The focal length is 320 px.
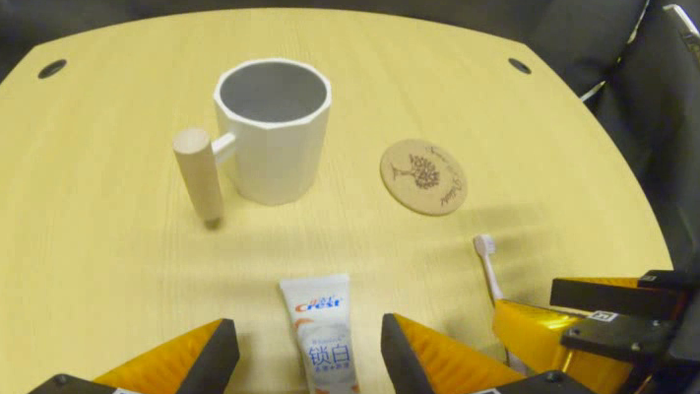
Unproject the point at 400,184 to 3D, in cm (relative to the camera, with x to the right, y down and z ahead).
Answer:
(4.7, -1.3, 28.9)

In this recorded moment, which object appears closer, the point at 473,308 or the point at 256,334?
the point at 256,334

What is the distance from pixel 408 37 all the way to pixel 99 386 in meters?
0.62

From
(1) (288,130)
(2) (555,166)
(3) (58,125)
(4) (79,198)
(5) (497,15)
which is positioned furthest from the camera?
(5) (497,15)

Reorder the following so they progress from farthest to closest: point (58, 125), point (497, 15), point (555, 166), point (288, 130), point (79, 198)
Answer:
1. point (497, 15)
2. point (555, 166)
3. point (58, 125)
4. point (79, 198)
5. point (288, 130)

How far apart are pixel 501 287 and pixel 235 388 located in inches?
9.33

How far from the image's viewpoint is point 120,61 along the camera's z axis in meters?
0.35

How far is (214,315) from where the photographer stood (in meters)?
0.20

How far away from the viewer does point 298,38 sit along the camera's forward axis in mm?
434

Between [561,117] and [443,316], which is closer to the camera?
[443,316]

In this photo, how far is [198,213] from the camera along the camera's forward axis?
21.1 centimetres

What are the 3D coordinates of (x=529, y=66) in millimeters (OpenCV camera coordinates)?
(404, -318, 556)

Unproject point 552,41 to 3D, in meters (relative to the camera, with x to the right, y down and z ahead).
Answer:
(0.568, -0.464, 0.622)

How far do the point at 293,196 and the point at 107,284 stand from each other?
0.18 meters

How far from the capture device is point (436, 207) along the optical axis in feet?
0.93

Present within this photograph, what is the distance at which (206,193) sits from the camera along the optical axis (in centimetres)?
19.1

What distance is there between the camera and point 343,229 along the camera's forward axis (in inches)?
10.09

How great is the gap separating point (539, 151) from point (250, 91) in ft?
1.24

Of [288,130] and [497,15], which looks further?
[497,15]

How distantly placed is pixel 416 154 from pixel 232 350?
26.3cm

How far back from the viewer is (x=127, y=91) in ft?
1.01

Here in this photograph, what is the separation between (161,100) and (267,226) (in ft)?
0.74

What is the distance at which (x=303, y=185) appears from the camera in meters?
0.26
